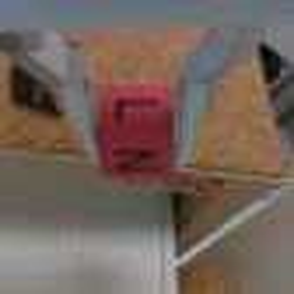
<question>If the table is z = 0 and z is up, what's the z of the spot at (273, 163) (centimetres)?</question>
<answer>0.0 cm</answer>
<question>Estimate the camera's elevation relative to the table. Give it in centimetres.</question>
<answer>21.6 cm</answer>
